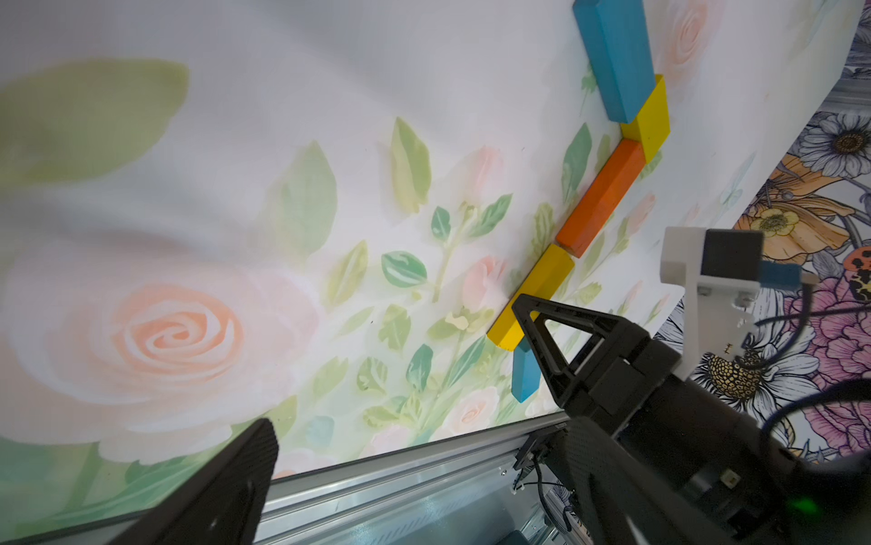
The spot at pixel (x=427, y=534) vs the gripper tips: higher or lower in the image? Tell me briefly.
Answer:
The spot at pixel (x=427, y=534) is lower in the image.
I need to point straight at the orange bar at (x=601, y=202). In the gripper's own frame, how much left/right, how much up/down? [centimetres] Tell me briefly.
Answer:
It's 13.3 cm to the right and 2.2 cm up.
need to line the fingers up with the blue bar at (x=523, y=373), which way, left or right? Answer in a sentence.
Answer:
In the photo, the blue bar at (x=523, y=373) is found to the right of the gripper.
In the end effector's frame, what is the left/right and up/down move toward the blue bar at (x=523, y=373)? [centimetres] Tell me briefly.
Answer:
Shift 9.5 cm to the right and 13.7 cm down.
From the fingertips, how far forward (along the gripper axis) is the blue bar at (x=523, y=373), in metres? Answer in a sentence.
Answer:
The approach-axis offset between the TCP and the blue bar at (x=523, y=373) is 0.159 m.
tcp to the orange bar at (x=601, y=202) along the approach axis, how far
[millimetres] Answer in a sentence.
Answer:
Along the gripper's pointing direction, the orange bar at (x=601, y=202) lies ahead of the fingertips by 164 mm.
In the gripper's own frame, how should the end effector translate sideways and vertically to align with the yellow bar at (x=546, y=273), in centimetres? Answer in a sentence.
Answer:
It's 9.4 cm to the right and 2.5 cm down in the gripper's frame.
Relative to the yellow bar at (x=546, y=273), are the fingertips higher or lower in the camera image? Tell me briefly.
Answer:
The fingertips are lower in the camera image.
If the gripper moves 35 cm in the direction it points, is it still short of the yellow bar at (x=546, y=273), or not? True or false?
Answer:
False.
